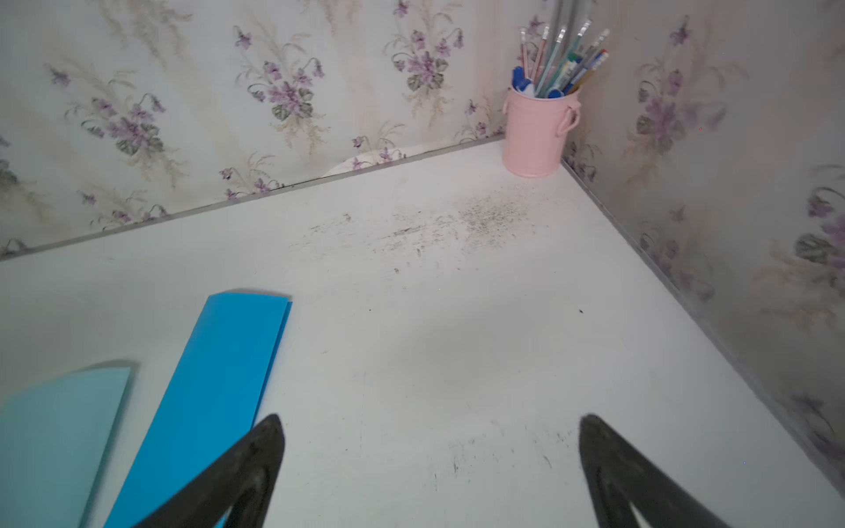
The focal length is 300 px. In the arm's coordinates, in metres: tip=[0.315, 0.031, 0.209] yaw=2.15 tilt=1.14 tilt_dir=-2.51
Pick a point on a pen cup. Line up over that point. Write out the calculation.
Pen cup: pixel (541, 119)
Going straight down, the gripper lands at: (450, 483)
Gap right in the image ≈ 0.148 m
Gap up in the image ≈ 0.392 m
Image right, in the arm's axes = (cos(yaw), sin(yaw)) = (cos(2.15), sin(2.15)) = (-0.547, 0.837)
Image up, in the arm's axes = (-sin(yaw), cos(yaw)) = (-0.837, -0.547)
Move = gap right × image right + gap up × image up = 0.148 × (-0.547, 0.837) + 0.392 × (-0.837, -0.547) = (-0.409, -0.091) m
Target = tip + move = (0.315, 0.031) + (-0.409, -0.091) = (-0.094, -0.060) m
Length of the move = √((-0.409)² + (-0.091)²) = 0.419 m
Lined up before moving (within 0.02 m)? 0.419 ≥ 0.02, so no
